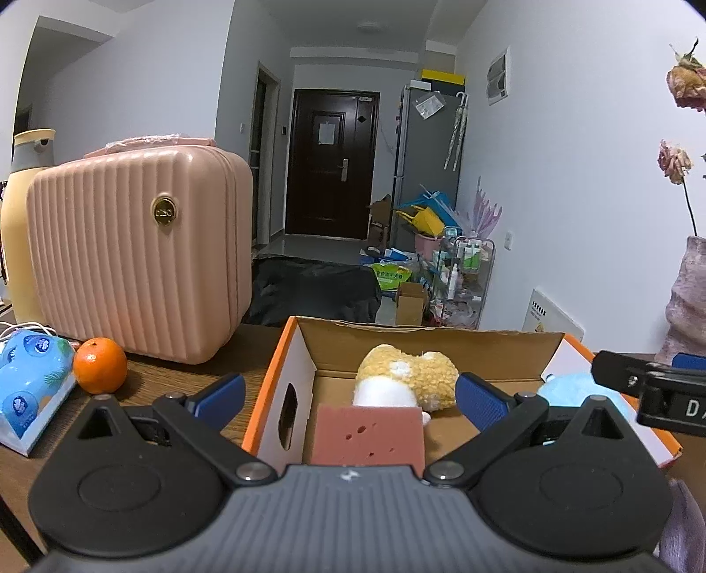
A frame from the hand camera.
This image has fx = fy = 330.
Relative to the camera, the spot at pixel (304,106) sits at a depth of 401 cm.
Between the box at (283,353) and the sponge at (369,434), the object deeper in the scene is the box.
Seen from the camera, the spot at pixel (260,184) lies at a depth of 368 cm.
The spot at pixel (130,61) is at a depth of 187 cm.
